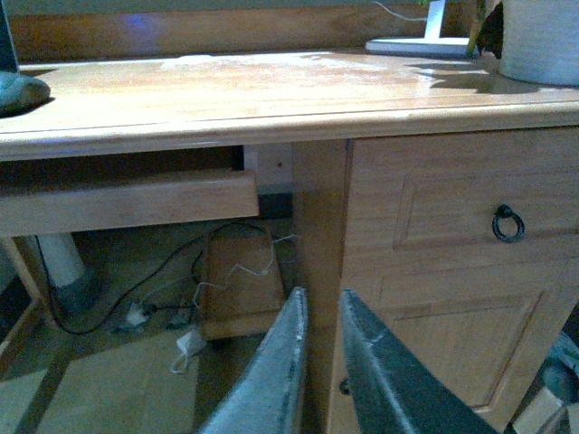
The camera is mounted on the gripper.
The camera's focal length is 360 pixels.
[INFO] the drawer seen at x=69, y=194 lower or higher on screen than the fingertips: higher
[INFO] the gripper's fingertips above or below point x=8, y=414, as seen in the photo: above
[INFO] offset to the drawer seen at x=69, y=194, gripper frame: 22.5 cm to the left, 8.3 cm down and 23.9 cm forward
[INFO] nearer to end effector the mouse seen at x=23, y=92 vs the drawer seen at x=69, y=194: the drawer
